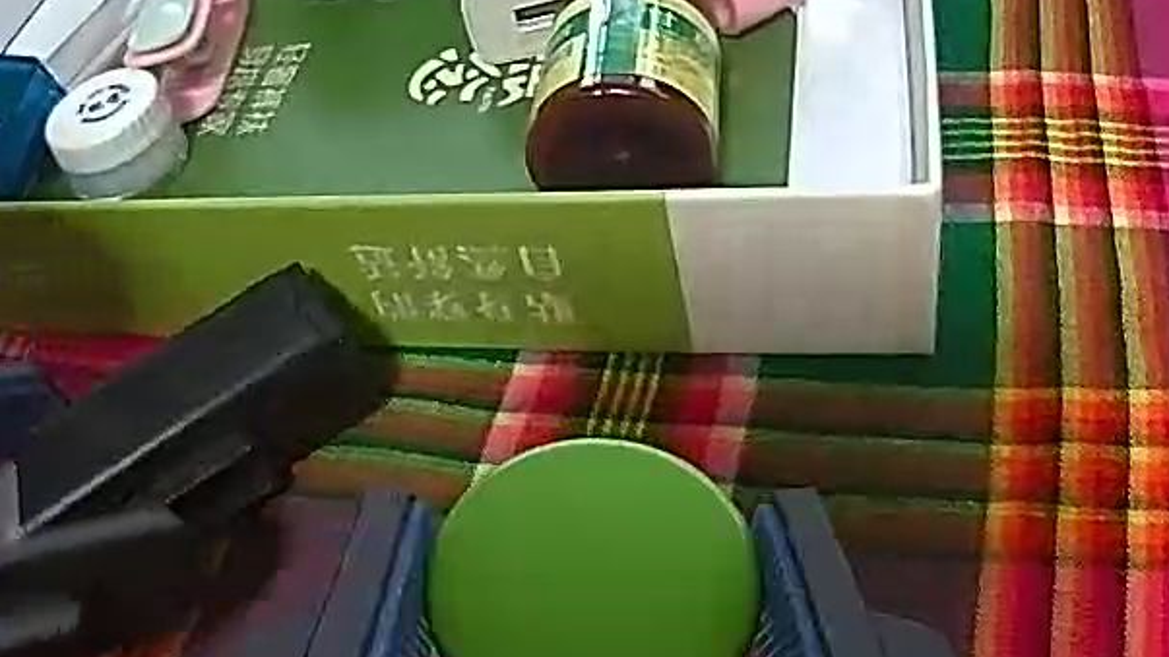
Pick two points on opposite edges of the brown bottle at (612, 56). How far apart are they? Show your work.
Actual span ~ 3.0 cm
Endpoints: (543, 55), (720, 58)
Apparent span = sqrt((720 - 543)**2 + (58 - 55)**2) = 177 px
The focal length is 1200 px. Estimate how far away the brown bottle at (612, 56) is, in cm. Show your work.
Distance from the camera = focal length * actual span / apparent span = 1200 * 3.0 / 177 = 20.3 cm
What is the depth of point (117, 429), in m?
0.160
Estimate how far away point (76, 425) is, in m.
0.162
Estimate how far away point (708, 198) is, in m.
0.161
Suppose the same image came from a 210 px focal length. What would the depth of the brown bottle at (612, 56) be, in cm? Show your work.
Distance from the camera = focal length * actual span / apparent span = 210 * 3.0 / 177 = 3.6 cm
